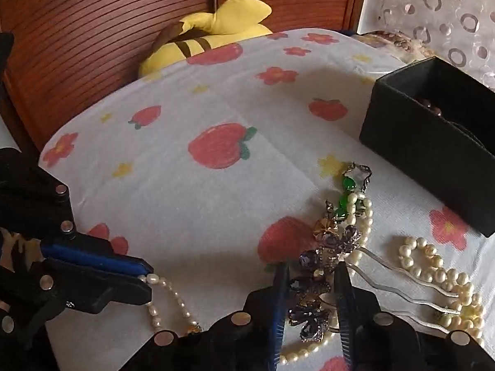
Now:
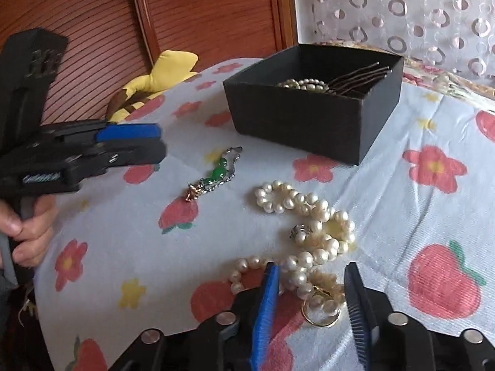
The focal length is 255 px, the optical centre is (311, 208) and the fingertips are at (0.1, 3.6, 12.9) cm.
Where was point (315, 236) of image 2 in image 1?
[459, 322]
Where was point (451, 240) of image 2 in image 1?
out of view
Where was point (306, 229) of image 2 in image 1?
[450, 309]
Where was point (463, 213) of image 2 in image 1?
out of view
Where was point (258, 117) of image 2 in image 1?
[398, 138]
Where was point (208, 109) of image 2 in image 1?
[309, 88]
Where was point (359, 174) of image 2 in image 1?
[486, 248]
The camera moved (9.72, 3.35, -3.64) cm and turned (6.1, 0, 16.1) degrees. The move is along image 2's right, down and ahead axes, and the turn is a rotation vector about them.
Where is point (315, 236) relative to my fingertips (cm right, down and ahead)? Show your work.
Same point in image 1: (459, 322)
Lens distortion: too large to triangulate
Estimated depth ≈ 14.6 cm
Right of the camera = (x − centre x) × depth ÷ focal length = (315 − 311) × 14.6 ÷ 255 = 0.2 cm
Down from the camera = (y − centre y) × depth ÷ focal length = (236 − 208) × 14.6 ÷ 255 = 1.6 cm
Offset = (right, down, depth) − fingertips = (0.2, 1.6, 14.6) − (0.1, 3.6, 12.9) = (0.1, -2.0, 1.7) cm
If I closed now, would that point be between the fingertips? no
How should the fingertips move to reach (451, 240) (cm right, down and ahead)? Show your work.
Same point in image 1: out of view, so can't triangulate
Estimated depth ≈ 14.4 cm
Right of the camera ≈ 8.9 cm
Down from the camera ≈ 2.1 cm
Offset = (right, down, depth) − fingertips = (8.9, 2.1, 14.4) − (0.1, 3.6, 12.9) = (8.8, -1.5, 1.5) cm
If I closed now, would that point be between the fingertips? no
